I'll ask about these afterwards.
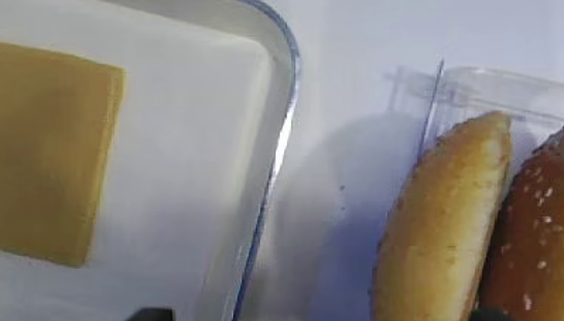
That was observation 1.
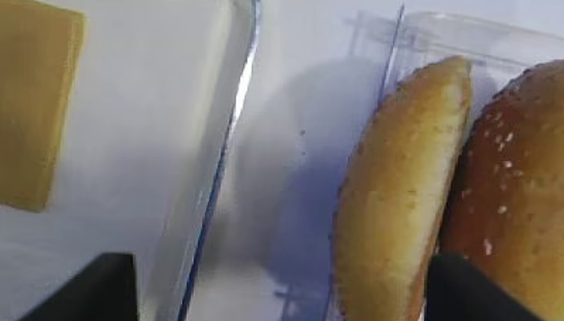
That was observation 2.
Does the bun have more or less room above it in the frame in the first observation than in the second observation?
More.
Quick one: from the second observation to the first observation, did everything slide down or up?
Down.
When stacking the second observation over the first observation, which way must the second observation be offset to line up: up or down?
Down.
